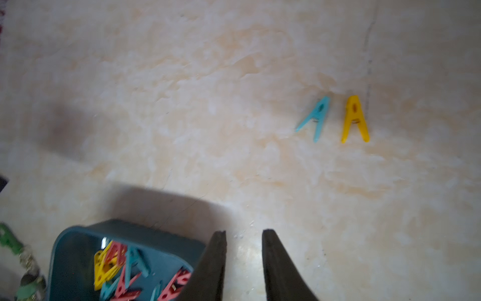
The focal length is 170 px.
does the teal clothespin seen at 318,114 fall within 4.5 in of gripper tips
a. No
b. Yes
a
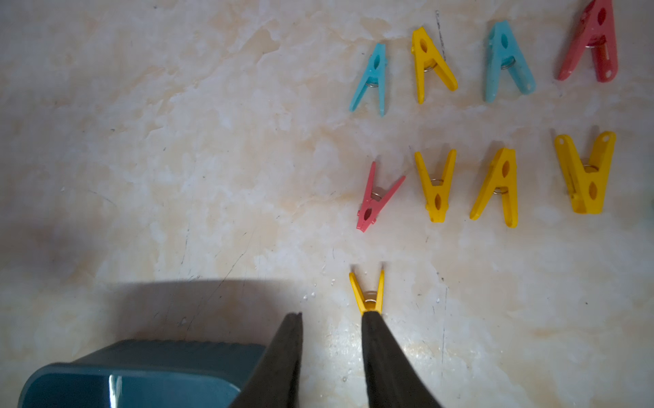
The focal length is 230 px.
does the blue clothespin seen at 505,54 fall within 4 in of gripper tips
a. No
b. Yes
a
